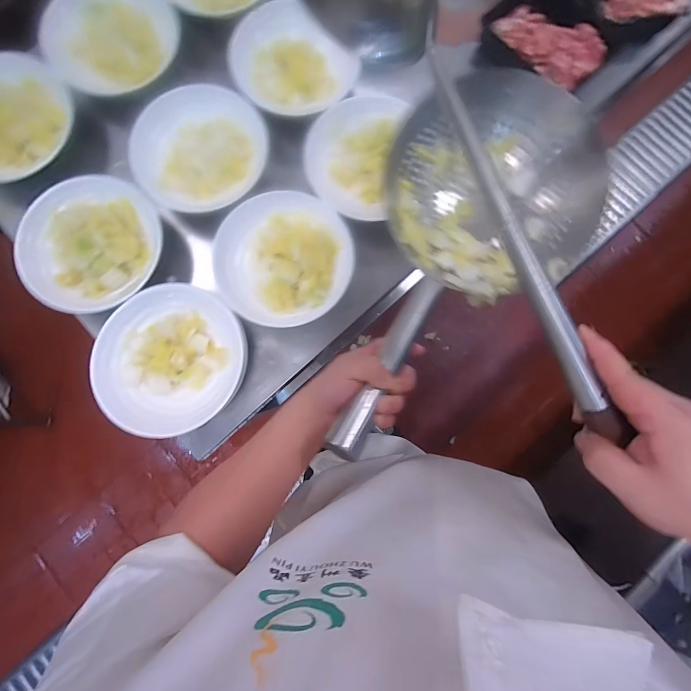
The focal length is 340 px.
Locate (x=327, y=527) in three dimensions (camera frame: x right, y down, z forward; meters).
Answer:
(-0.014, 0.139, 0.257)

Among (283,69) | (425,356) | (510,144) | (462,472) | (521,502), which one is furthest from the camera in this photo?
(425,356)

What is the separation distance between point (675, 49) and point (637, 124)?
0.870ft

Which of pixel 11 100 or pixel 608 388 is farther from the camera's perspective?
pixel 11 100

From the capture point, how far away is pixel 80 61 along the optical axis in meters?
0.566

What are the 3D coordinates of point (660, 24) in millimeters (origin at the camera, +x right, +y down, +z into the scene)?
(584, -595, 623)

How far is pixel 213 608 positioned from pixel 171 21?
852 mm

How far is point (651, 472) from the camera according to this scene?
218 mm

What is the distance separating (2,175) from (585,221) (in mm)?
876

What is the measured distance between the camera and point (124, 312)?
0.520m

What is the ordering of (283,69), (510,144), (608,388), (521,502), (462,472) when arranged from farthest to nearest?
1. (283,69)
2. (510,144)
3. (462,472)
4. (521,502)
5. (608,388)

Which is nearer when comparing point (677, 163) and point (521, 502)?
point (521, 502)

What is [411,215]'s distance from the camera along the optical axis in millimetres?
440

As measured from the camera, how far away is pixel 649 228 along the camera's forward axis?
4.487 feet

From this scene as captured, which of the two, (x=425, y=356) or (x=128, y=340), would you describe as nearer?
(x=128, y=340)

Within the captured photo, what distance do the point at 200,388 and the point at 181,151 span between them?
1.292 ft

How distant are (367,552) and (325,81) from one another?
69.9cm

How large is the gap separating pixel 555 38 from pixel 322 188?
523 millimetres

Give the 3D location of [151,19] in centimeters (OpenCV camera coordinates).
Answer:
(-33.6, -56.5, 58.3)

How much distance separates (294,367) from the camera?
583mm

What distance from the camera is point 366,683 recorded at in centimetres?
15.1

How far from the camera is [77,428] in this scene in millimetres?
1321

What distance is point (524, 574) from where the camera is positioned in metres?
0.230
